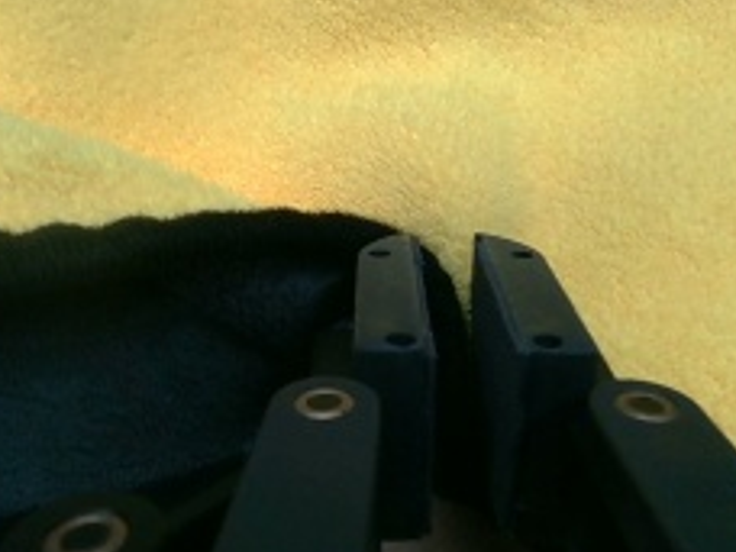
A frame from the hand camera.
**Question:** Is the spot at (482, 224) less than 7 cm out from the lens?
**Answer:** no

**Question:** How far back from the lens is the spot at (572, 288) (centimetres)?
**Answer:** roughly 10 cm

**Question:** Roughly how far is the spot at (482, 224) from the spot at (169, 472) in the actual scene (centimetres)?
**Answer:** roughly 6 cm

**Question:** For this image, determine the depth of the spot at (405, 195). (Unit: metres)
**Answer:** roughly 0.11 m

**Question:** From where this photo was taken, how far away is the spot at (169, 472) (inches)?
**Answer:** roughly 4 in

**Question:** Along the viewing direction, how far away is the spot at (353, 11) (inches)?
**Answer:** roughly 5 in

